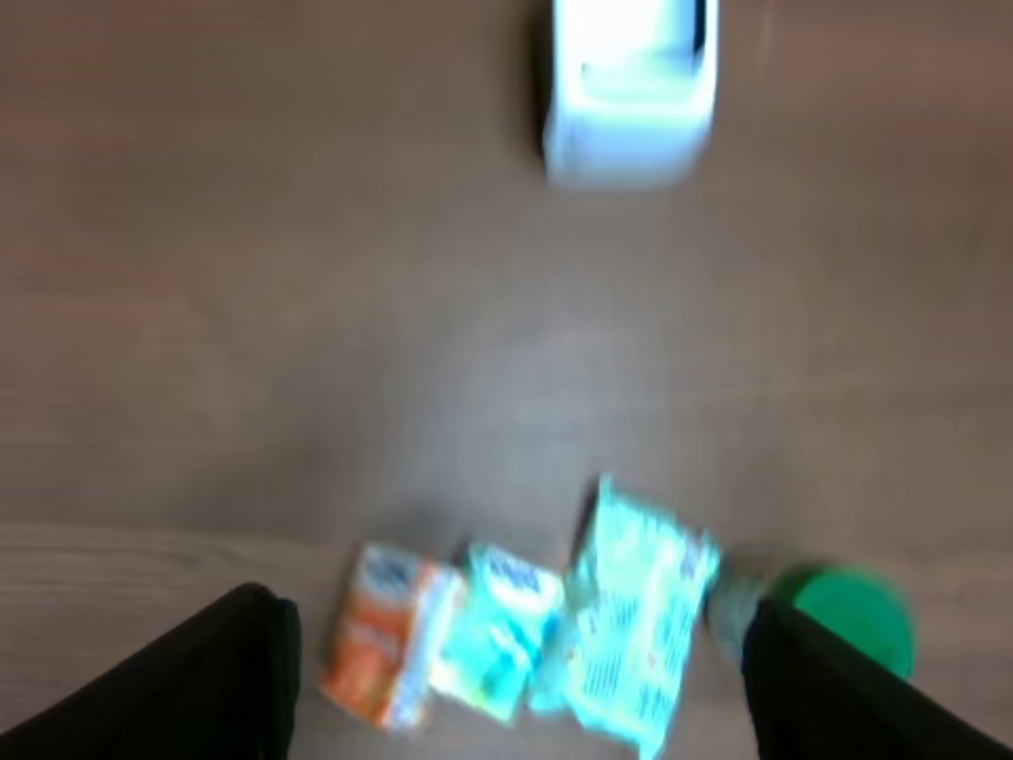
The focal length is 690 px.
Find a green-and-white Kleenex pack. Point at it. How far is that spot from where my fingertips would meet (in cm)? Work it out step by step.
Where the fingertips would meet: pixel (512, 625), depth ≈ 9.5 cm
Green-and-white Kleenex pack: pixel (513, 592), depth ≈ 33.9 cm
Ahead = object depth - fingertip depth = 33.9 - 9.5 = 24.4 cm
Right of the fingertips ≈ -0.2 cm
Down from the fingertips ≈ 7.0 cm
Total distance = sqrt(ahead^2 + right^2 + down^2) = sqrt(24.4^2 + (-0.2)^2 + 7.0^2) = 25.4 cm
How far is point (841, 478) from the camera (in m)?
0.410
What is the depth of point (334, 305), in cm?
37.8
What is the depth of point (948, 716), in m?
0.062
